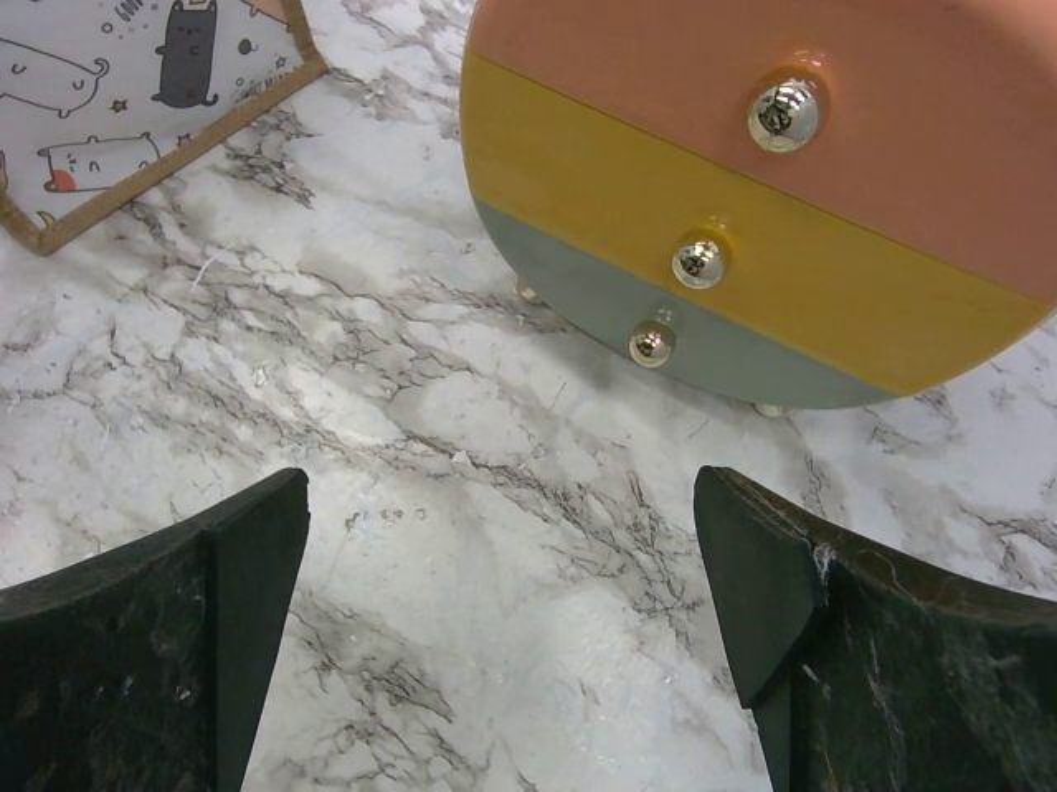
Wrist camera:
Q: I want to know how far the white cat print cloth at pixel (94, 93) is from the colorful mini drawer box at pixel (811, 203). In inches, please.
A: About 14.4 inches apart.
